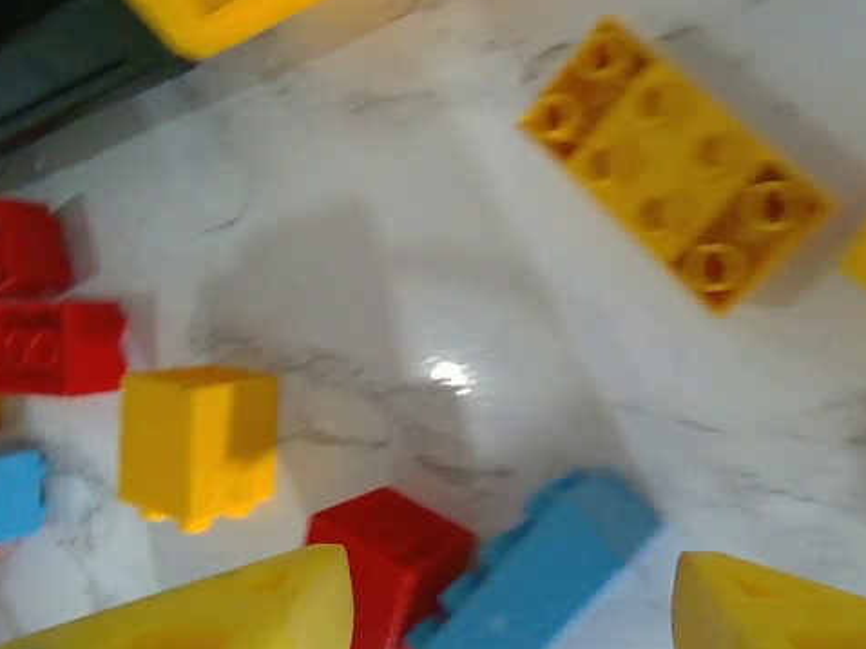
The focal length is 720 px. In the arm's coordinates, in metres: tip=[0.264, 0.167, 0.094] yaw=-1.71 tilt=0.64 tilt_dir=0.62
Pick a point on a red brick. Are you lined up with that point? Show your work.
Red brick: at (392, 568)
Going straight down, the gripper lands at: (676, 470)
Error right in the image ≈ -0.057 m
Error up in the image ≈ -0.022 m
Image right, in the arm's axes = (cos(yaw), sin(yaw)) = (cos(-1.71), sin(-1.71)) = (-0.139, -0.990)
Image up, in the arm's axes = (-sin(yaw), cos(yaw)) = (0.990, -0.139)
Move = error right * image right + error up * image up = -0.057 * (-0.139, -0.990) + (-0.022) * (0.990, -0.139) = (-0.014, 0.059) m
New position = tip + move = (0.264, 0.167) + (-0.014, 0.059) = (0.250, 0.226) m
Distance to move = sqrt((-0.014)^2 + 0.059^2) = 0.061 m
Lined up (within 0.02 m)? 0.061 >= 0.02, so no
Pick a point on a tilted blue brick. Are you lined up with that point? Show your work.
Tilted blue brick: at (537, 593)
Going straight down, the gripper lands at: (676, 470)
Error right in the image ≈ -0.021 m
Error up in the image ≈ -0.022 m
Image right, in the arm's axes = (cos(yaw), sin(yaw)) = (cos(-1.71), sin(-1.71)) = (-0.139, -0.990)
Image up, in the arm's axes = (-sin(yaw), cos(yaw)) = (0.990, -0.139)
Move = error right * image right + error up * image up = -0.021 * (-0.139, -0.990) + (-0.022) * (0.990, -0.139) = (-0.019, 0.024) m
New position = tip + move = (0.264, 0.167) + (-0.019, 0.024) = (0.245, 0.191) m
Distance to move = sqrt((-0.019)^2 + 0.024^2) = 0.031 m
Lined up (within 0.02 m)? 0.031 >= 0.02, so no
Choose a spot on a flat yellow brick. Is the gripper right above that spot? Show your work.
Flat yellow brick: at (673, 158)
Going straight down, the gripper lands at: (676, 470)
Error right in the image ≈ 0.006 m
Error up in the image ≈ 0.068 m
Image right, in the arm's axes = (cos(yaw), sin(yaw)) = (cos(-1.71), sin(-1.71)) = (-0.139, -0.990)
Image up, in the arm's axes = (-sin(yaw), cos(yaw)) = (0.990, -0.139)
Move = error right * image right + error up * image up = 0.006 * (-0.139, -0.990) + 0.068 * (0.990, -0.139) = (0.066, -0.015) m
New position = tip + move = (0.264, 0.167) + (0.066, -0.015) = (0.330, 0.152) m
Distance to move = sqrt(0.066^2 + (-0.015)^2) = 0.068 m
Lined up (within 0.02 m)? 0.068 >= 0.02, so no
